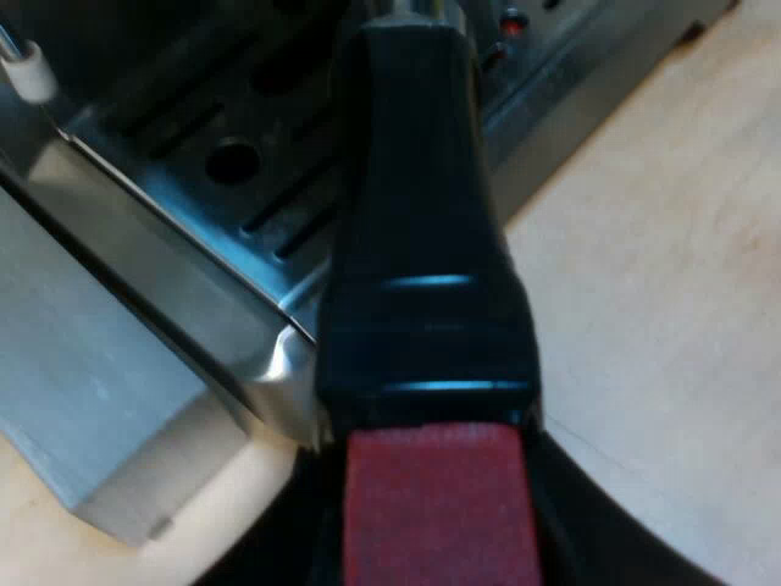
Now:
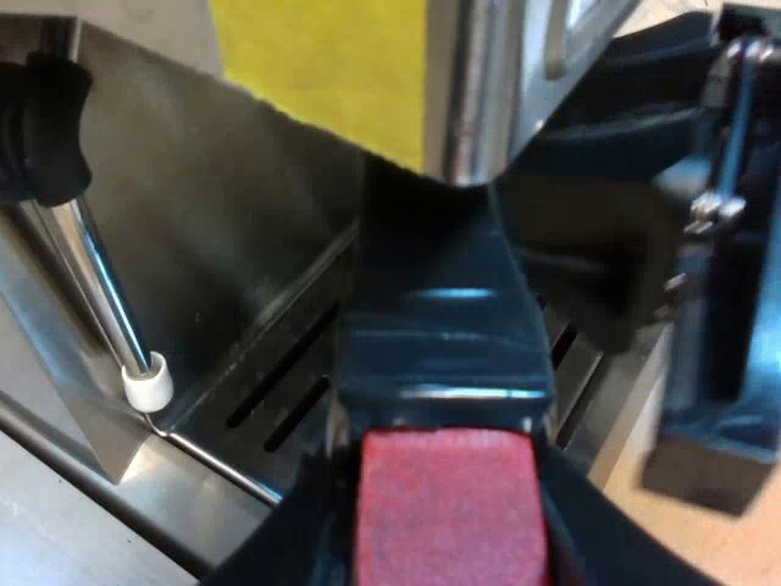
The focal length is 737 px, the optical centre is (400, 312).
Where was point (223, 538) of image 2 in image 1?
[102, 226]
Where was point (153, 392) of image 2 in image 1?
[35, 82]
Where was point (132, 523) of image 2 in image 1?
[33, 208]
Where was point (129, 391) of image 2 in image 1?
[12, 78]
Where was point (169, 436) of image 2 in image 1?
[73, 141]
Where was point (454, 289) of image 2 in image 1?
moved
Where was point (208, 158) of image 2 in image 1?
out of view
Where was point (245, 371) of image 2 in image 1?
[151, 90]
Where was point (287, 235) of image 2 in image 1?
out of view
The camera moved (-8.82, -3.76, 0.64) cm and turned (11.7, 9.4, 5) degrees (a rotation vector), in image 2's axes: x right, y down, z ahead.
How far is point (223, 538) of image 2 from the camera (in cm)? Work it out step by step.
In image 1: (102, 226)
Lens distortion: small
Corrected for the turn = (102, 226) rotated by (-11.7, -9.4, -5) degrees = (-51, 411)
Disparity in x = -51 - 223 = -274 px
Pixels from centre = -51 - 400 = -451 px
Depth = (focal length * move right - pixels from centre * move ahead) / disparity = (737 * (-8.82) - (-451) * 0.64) / (-274) = (-6500.34 - (-288.64)) / (-274) = -6211.7 / (-274) = 22.7 cm
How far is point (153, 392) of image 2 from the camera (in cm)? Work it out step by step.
In image 1: (35, 82)
Lens distortion: small
Corrected for the turn = (35, 82) rotated by (-11.7, -9.4, -5) degrees = (-126, 264)
Disparity in x = -126 - 153 = -279 px
Pixels from centre = -126 - 400 = -526 px
Depth = (focal length * move right - pixels from centre * move ahead) / disparity = (737 * (-8.82) - (-526) * 0.64) / (-279) = (-6500.34 - (-336.64)) / (-279) = -6163.7 / (-279) = 22.1 cm
